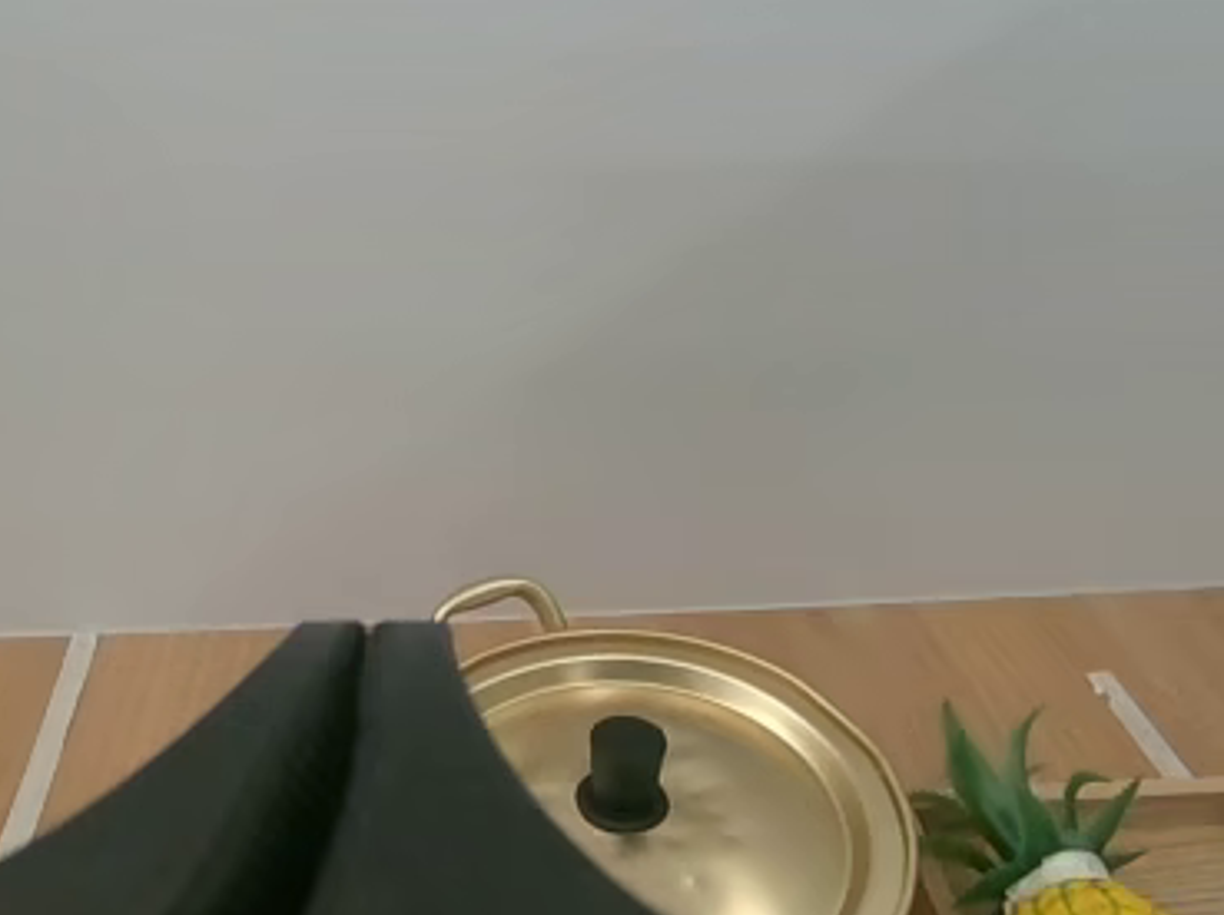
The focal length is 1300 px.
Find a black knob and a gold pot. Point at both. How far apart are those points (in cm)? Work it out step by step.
Black knob: at (625, 797), depth ≈ 37.6 cm
Gold pot: at (704, 774), depth ≈ 40.0 cm
Difference across the image ≈ 2.7 cm
Depth difference = 40.0 - 37.6 = 2.4 cm
Distance = √(difference across the image² + depth difference²) = √(2.7² + 2.4²) = 3.6 cm
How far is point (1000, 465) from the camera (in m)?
0.584
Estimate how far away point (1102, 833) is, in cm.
39.8
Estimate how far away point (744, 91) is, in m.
0.502
